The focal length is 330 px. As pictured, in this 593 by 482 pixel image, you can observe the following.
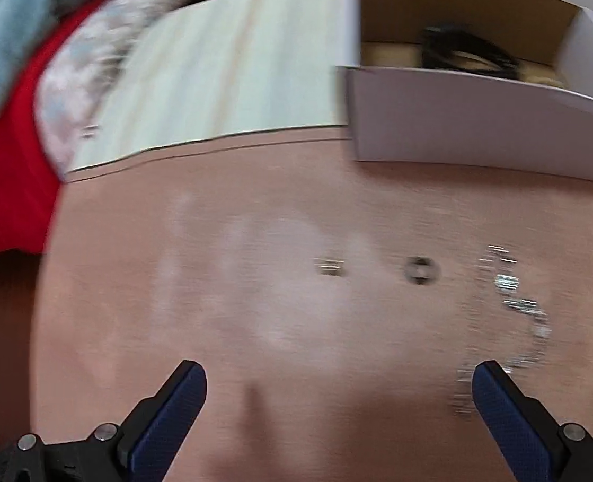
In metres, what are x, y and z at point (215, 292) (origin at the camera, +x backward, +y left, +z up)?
(-0.169, 0.044, -0.027)

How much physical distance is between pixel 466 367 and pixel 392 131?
0.395 feet

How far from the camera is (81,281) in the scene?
0.629ft

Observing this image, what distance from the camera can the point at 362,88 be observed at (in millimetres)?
123

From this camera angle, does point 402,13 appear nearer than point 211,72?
Yes

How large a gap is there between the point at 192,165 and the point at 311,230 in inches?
3.70

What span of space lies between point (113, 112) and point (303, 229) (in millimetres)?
222

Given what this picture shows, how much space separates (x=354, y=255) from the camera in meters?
0.161

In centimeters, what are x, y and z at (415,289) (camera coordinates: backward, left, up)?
(-14.9, -5.7, -2.3)

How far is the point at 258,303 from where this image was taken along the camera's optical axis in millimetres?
162

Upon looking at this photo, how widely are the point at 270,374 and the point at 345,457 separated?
55mm

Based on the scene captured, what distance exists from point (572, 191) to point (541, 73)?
111mm

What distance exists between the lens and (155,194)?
0.658 ft

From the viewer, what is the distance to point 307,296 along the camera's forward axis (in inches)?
6.25

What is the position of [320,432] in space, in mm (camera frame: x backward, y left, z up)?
(-135, -9, -90)

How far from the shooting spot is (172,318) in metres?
0.169

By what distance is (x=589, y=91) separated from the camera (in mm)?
143

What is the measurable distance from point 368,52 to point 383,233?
5.70 inches

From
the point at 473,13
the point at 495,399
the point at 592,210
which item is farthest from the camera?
the point at 473,13

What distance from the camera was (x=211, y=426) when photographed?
145 mm

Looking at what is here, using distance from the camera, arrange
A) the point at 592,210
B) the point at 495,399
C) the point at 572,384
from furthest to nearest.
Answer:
the point at 592,210
the point at 572,384
the point at 495,399

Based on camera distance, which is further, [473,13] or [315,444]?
[473,13]

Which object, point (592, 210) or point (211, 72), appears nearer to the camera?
point (592, 210)
